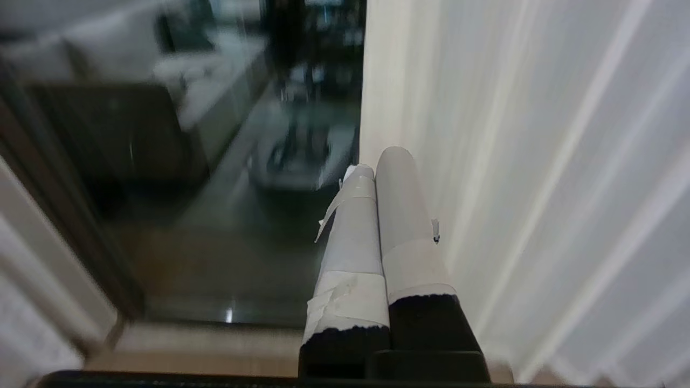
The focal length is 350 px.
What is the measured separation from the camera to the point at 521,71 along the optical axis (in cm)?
56.4

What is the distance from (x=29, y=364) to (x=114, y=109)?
41.79 inches

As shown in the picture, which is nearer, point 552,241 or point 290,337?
point 552,241

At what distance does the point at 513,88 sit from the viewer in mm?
585

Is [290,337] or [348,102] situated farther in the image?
[290,337]

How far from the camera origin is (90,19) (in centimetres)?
68.1

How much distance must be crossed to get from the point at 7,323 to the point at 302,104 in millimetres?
1139

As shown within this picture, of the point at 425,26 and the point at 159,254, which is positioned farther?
the point at 159,254

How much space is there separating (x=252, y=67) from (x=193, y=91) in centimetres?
15.6

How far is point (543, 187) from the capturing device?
72.8 cm

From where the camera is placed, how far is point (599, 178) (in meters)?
0.739

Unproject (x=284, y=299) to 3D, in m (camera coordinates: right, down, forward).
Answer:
(-0.241, 0.392, 1.314)

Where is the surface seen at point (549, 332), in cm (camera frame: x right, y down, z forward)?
(65.6, 44.0, 111.4)

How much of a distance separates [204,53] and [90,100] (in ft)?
1.061

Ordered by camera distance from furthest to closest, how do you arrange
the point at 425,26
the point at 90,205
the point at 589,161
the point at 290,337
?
the point at 290,337, the point at 90,205, the point at 589,161, the point at 425,26

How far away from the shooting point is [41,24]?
2.267 feet

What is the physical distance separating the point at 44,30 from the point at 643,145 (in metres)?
1.230

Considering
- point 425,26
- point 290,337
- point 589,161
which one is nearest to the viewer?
point 425,26

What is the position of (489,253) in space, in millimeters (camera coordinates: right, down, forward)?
(367, 145, 893)

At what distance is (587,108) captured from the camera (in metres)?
0.602

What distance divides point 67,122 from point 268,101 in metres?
0.513

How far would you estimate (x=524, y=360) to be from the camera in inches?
48.54

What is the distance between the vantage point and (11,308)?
3.335 feet
